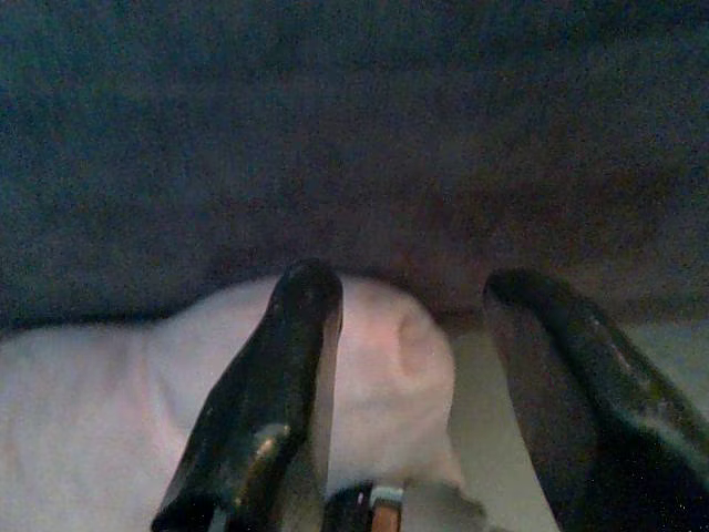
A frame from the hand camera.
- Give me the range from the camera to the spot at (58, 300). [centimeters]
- Around 19.0cm.
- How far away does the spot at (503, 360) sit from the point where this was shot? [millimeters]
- Roughly 94mm from the viewpoint.
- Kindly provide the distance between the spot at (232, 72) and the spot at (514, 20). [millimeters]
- About 70mm, straight-line.
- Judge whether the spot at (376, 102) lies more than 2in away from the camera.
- Yes.
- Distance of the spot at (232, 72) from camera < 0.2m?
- Yes.
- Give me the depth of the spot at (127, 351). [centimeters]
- I'd say 19.8cm.
